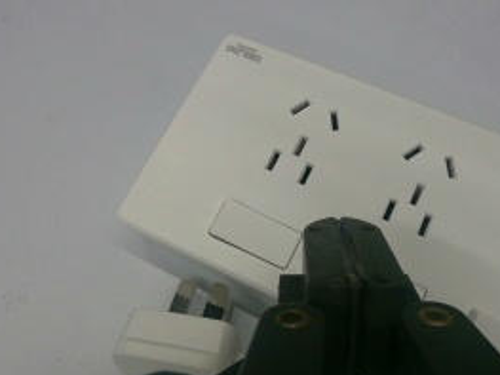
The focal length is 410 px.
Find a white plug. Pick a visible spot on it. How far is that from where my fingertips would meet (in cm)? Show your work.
Where the fingertips would meet: at (334, 252), depth ≈ 11.2 cm
White plug: at (172, 341), depth ≈ 12.2 cm
Ahead = object depth - fingertip depth = 12.2 - 11.2 = 1.0 cm
Right of the fingertips ≈ -4.7 cm
Down from the fingertips ≈ 2.7 cm
Total distance = sqrt(ahead^2 + right^2 + down^2) = sqrt(1.0^2 + (-4.7)^2 + 2.7^2) = 5.5 cm
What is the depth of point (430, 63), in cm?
18.4
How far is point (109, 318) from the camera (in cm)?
15.7
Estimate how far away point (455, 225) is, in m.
0.14
